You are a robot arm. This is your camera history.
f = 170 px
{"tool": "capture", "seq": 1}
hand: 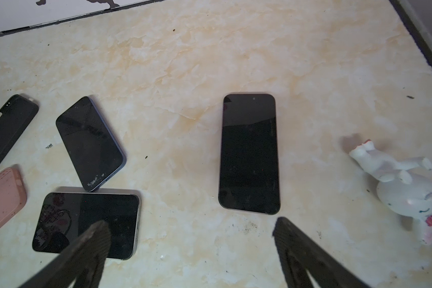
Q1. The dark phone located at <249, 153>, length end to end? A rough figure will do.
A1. 15 cm

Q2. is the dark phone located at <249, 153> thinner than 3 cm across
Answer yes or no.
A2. no

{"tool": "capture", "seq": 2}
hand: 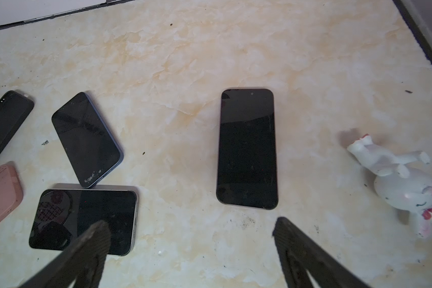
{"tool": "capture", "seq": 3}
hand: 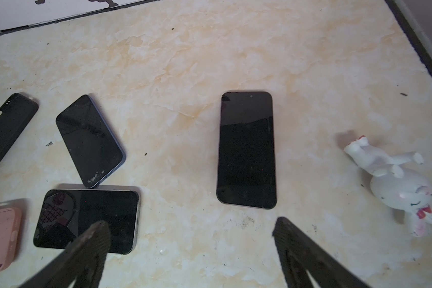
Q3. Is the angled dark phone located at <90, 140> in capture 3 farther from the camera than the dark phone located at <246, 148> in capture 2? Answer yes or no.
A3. yes

